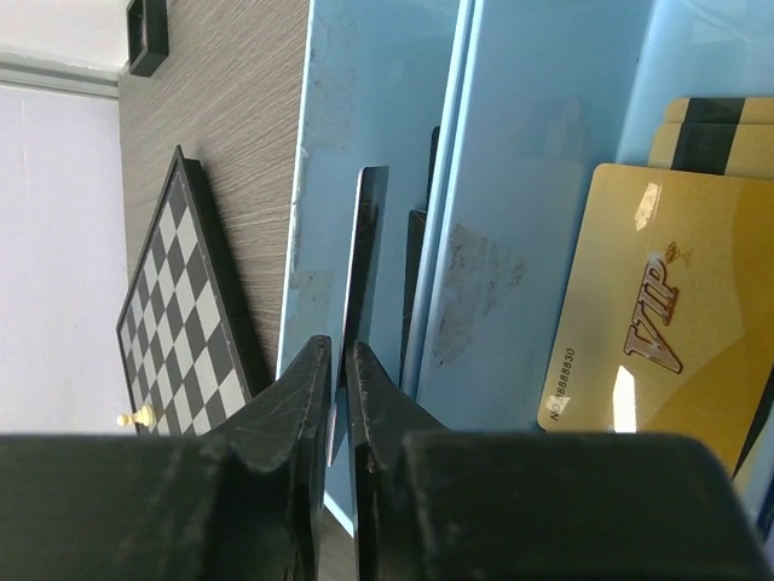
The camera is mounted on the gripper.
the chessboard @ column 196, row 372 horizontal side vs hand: Left.
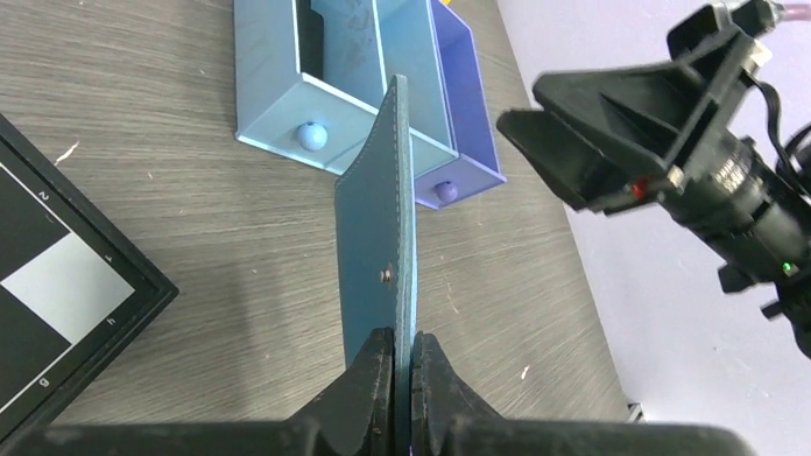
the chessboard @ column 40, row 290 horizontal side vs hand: Left.
